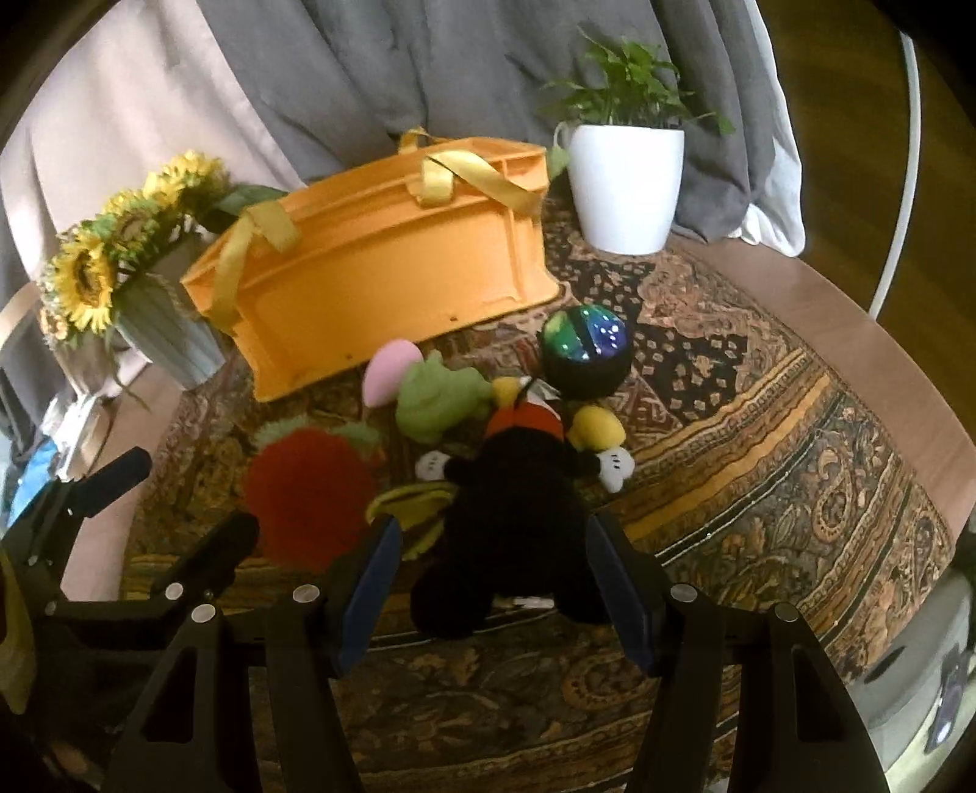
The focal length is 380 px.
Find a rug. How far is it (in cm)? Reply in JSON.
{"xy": [767, 488], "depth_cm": 18.1}
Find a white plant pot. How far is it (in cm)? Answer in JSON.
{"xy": [625, 172], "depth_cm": 30.2}
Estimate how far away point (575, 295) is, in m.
0.336
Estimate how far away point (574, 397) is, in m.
0.234
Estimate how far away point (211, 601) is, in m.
0.086
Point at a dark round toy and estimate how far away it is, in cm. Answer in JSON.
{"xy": [584, 342], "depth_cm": 21.1}
